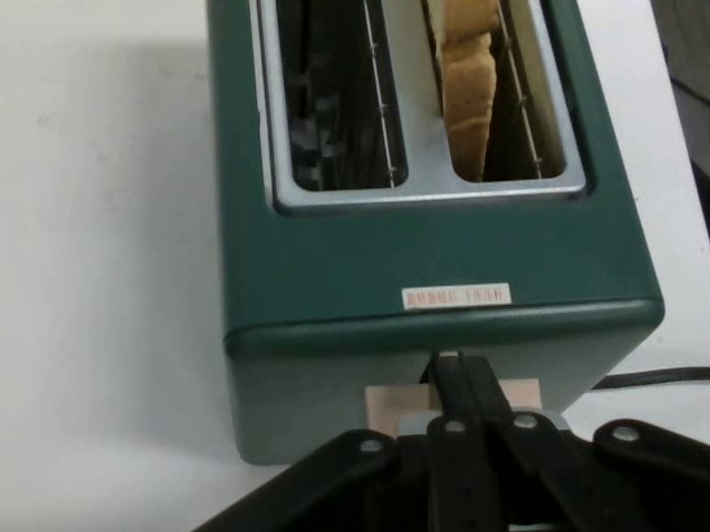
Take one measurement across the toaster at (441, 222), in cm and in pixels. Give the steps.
Real size ≈ 12.2 cm
Edge pixels: (221, 233), (636, 213)
Size in pixels = sqrt((636 - 221)^2 + (233 - 213)^2) = 415 px
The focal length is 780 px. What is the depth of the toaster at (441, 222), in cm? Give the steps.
Distance from the camera = focal length * real size / size in pixels = 780 * 12.2 / 415 = 22.9 cm
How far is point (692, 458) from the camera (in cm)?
13.6
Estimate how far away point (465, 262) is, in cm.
22.1
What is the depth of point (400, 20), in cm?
25.8
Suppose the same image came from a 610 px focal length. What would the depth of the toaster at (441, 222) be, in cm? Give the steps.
Distance from the camera = focal length * real size / size in pixels = 610 * 12.2 / 415 = 17.9 cm
